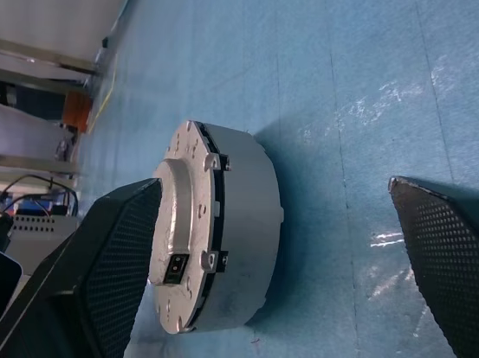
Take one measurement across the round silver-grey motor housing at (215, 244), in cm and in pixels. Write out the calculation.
Real span ≈ 8.4 cm
Endpoints: (212, 329), (221, 127)
Span in pixels = √((221 - 212)² + (329 - 127)²) = 202 px
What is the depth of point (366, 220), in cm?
11.6
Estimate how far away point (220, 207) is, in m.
0.13
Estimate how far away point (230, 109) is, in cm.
22.1
